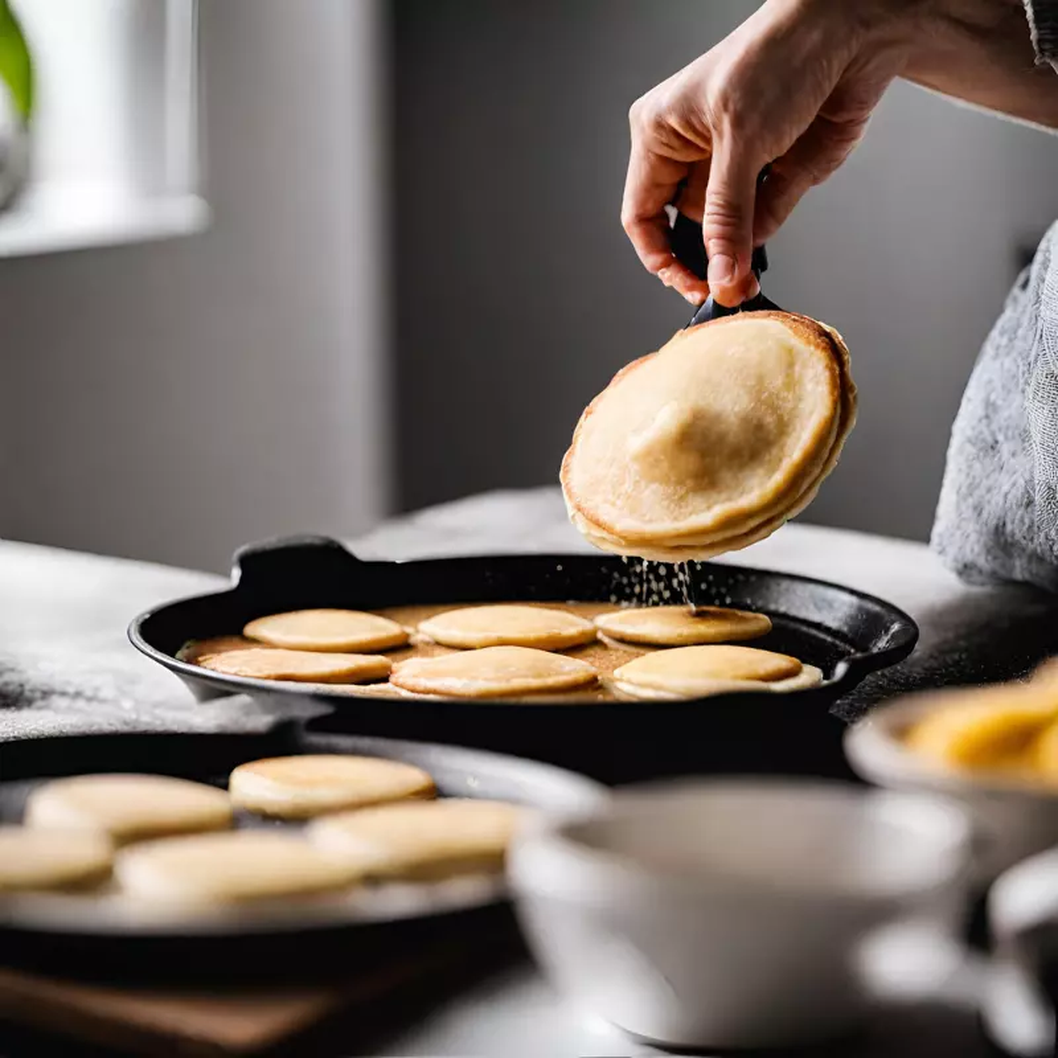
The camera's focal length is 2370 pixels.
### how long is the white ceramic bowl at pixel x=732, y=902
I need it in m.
About 0.121m.

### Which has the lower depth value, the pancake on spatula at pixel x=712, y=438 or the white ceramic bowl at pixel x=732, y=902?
The white ceramic bowl, it seems.

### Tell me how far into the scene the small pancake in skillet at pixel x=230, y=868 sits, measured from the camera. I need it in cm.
Around 70.7cm.

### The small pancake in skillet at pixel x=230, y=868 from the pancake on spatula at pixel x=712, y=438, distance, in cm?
roughly 36.9cm

